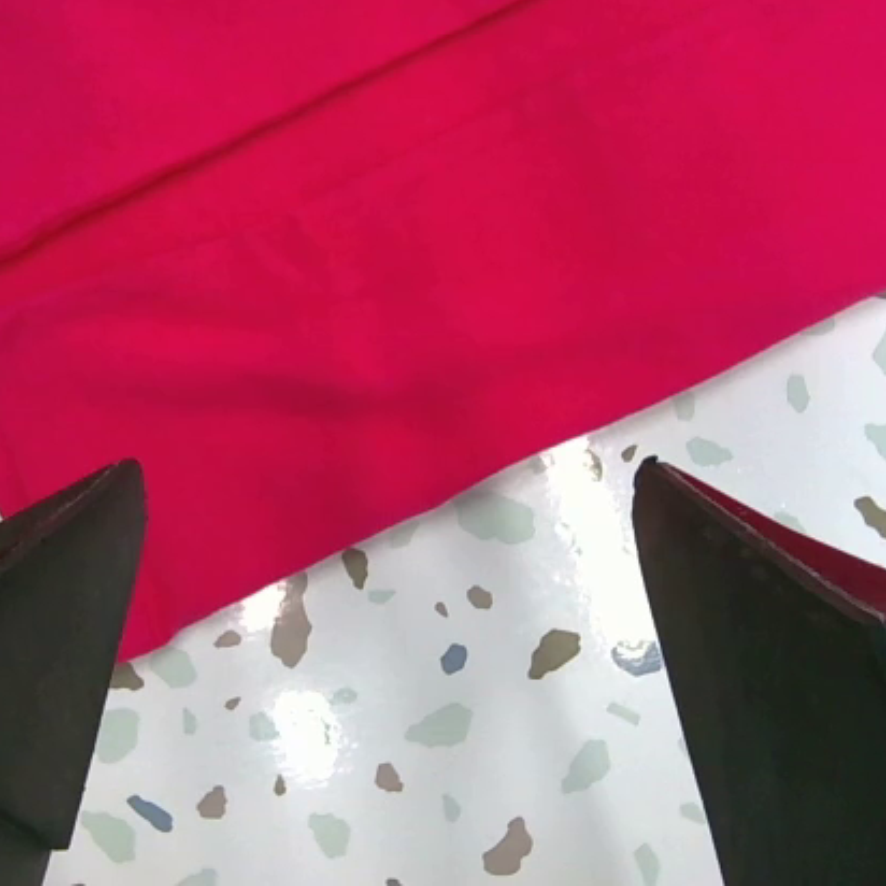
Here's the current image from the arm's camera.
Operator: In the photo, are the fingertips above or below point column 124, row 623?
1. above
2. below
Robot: 1
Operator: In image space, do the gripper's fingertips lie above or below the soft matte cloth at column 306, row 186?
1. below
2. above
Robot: 1
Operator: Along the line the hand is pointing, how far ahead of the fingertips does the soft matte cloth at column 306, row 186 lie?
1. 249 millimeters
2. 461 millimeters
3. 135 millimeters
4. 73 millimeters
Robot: 3
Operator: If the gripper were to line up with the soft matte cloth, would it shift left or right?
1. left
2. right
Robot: 1
